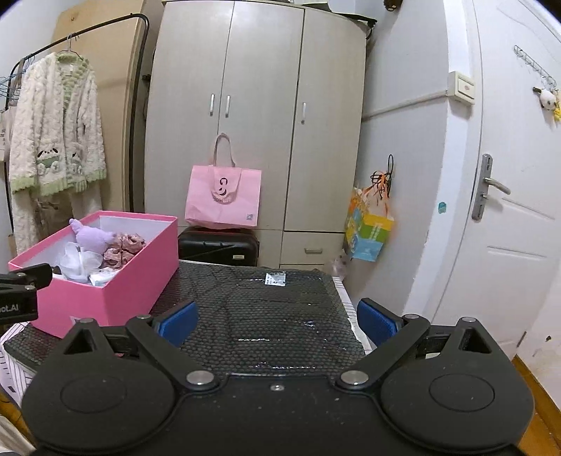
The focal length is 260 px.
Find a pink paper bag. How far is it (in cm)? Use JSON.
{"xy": [223, 195], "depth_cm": 108.9}
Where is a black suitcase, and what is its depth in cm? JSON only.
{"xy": [232, 247], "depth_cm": 106.3}
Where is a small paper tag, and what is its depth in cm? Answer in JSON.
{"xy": [277, 279], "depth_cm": 52.5}
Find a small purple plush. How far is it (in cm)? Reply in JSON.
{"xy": [92, 239], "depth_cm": 39.7}
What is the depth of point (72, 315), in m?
0.244
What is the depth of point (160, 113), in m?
1.015
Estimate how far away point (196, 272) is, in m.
0.523
